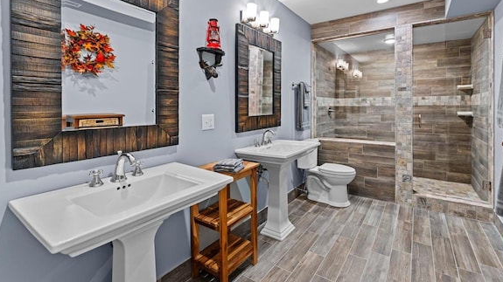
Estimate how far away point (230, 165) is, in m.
1.73
